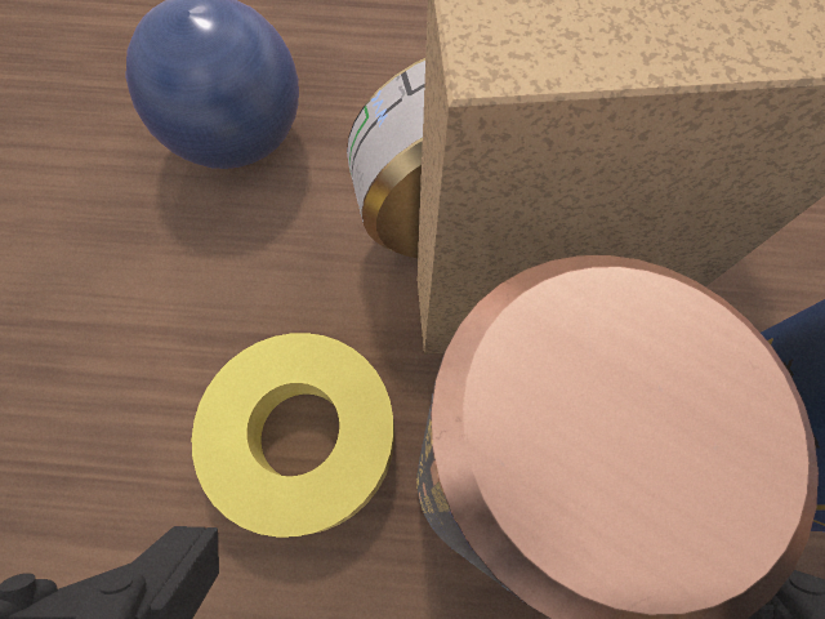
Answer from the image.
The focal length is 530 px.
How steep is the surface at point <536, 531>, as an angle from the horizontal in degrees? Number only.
0
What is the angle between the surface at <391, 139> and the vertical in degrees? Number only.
46
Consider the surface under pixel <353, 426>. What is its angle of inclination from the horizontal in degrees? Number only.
0
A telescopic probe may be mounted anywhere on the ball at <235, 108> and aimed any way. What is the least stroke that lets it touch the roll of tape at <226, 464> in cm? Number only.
8
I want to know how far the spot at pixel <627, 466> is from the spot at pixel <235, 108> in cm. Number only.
18
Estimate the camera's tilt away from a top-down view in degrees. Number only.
21
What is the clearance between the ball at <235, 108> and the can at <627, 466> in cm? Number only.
13
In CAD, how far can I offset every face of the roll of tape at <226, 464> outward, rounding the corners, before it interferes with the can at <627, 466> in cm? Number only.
1
